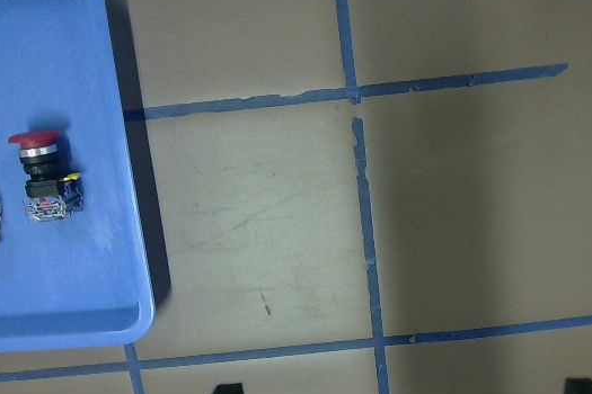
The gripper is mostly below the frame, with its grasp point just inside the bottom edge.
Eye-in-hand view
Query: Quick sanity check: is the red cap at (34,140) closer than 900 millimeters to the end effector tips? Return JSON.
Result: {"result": true}
